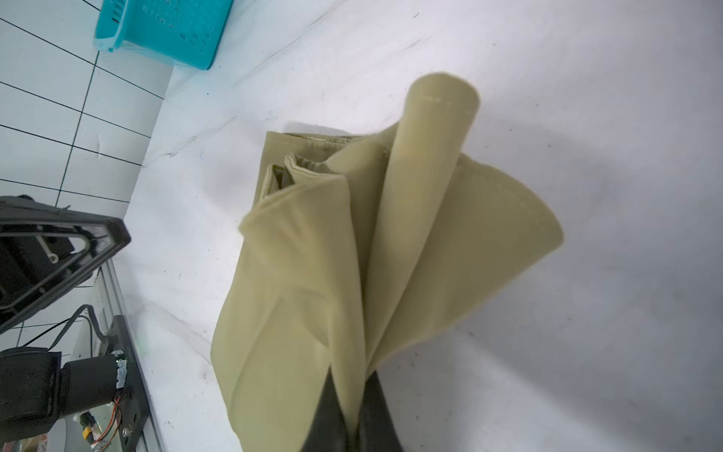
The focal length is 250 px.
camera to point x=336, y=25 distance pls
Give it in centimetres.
I'd estimate 23.1 cm.
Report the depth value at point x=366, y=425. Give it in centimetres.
It's roughly 6.4 cm from the lens.
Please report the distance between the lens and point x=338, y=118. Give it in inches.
Close to 8.3 in.
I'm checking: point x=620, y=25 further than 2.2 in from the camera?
yes
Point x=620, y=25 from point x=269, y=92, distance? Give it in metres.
Somewhere around 0.274 m.
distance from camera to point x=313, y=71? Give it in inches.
The depth is 9.4 in.
